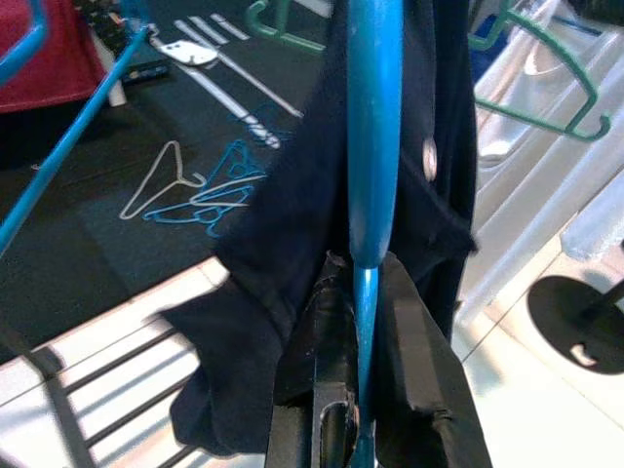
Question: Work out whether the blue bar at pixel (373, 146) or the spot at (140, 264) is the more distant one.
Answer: Between the spot at (140, 264) and the blue bar at pixel (373, 146), the one that lies farther from the camera is the spot at (140, 264).

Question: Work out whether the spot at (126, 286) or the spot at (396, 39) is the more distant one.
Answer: Between the spot at (396, 39) and the spot at (126, 286), the one that lies farther from the camera is the spot at (126, 286).

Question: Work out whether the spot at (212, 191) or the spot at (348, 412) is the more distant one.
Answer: Between the spot at (348, 412) and the spot at (212, 191), the one that lies farther from the camera is the spot at (212, 191).

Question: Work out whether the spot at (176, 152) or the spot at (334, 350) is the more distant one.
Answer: Between the spot at (334, 350) and the spot at (176, 152), the one that lies farther from the camera is the spot at (176, 152).

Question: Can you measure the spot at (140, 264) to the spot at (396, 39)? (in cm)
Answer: Measured in 3D, the distance from the spot at (140, 264) to the spot at (396, 39) is 104.9 cm.

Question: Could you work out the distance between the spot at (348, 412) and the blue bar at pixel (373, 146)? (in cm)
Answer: distance from the spot at (348, 412) to the blue bar at pixel (373, 146) is roughly 4.3 cm

